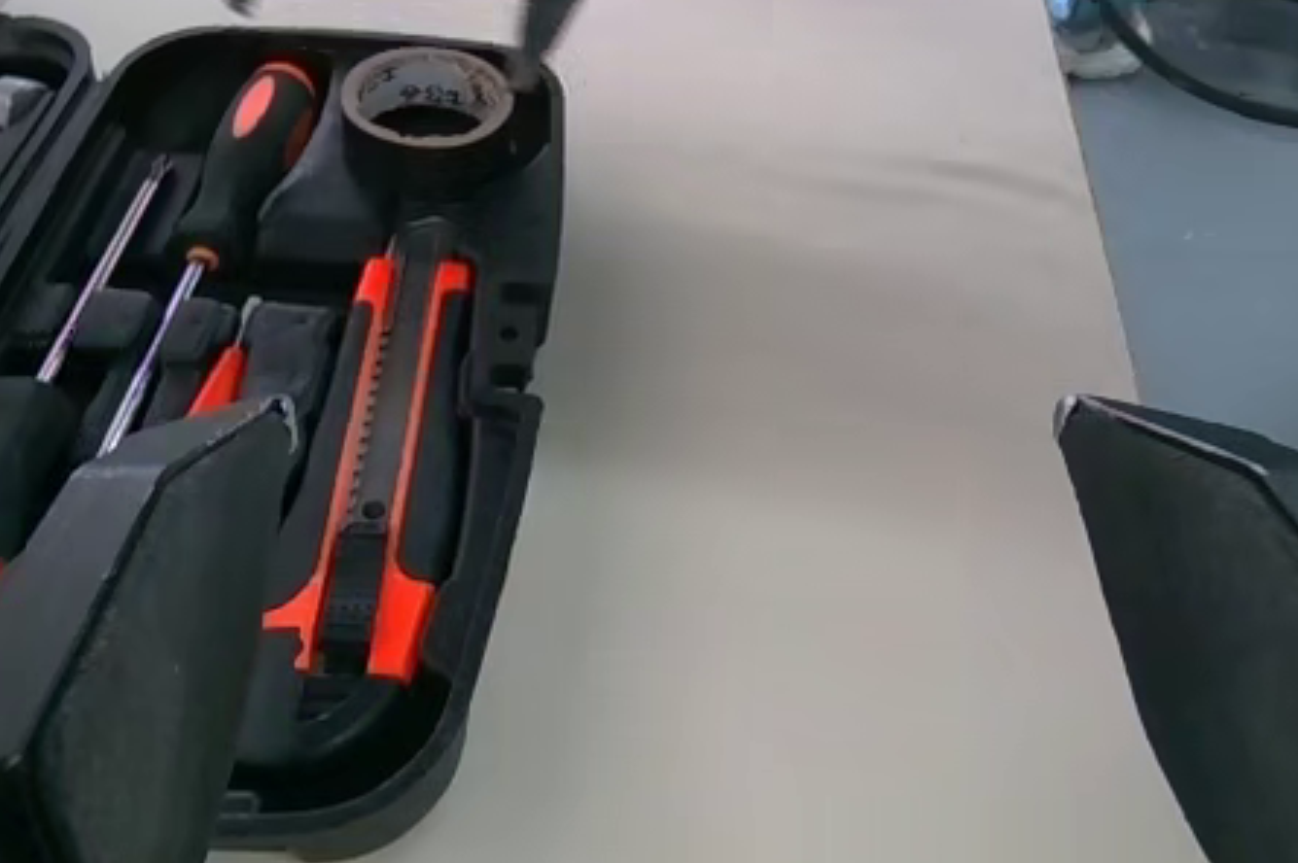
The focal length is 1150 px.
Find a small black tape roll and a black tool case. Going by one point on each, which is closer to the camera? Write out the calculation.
Small black tape roll: at (427, 112), depth: about 34.6 cm
Black tool case: at (51, 185), depth: about 31.3 cm
Comparison: 31.3 < 34.6
Closer to the camera: black tool case
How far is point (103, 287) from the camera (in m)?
0.30
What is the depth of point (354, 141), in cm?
32.4
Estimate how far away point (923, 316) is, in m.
0.32
